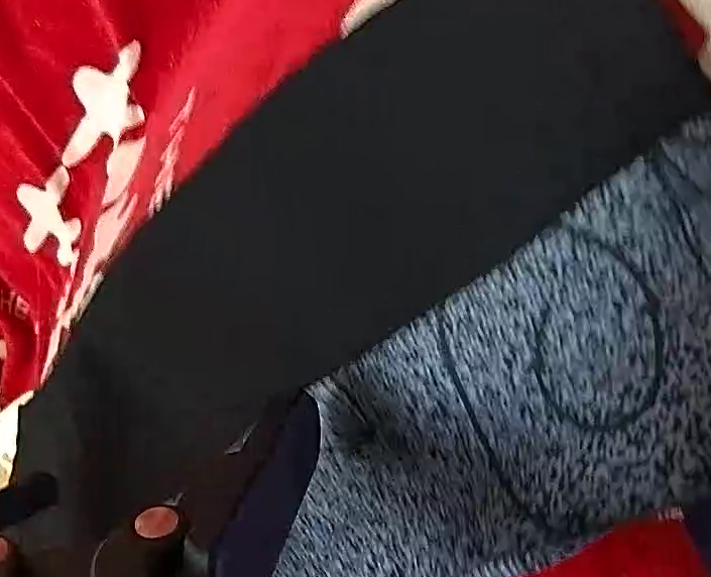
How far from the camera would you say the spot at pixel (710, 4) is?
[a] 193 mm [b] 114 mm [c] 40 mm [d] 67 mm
[b]
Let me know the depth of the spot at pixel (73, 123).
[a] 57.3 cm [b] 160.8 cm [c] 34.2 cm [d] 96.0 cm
[a]
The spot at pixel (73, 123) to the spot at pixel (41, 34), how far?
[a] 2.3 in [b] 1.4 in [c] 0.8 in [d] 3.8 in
[d]
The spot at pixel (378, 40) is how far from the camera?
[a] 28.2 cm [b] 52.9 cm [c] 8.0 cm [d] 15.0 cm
[d]
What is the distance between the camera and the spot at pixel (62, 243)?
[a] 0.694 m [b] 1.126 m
[a]
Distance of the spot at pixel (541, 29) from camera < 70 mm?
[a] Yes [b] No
[b]
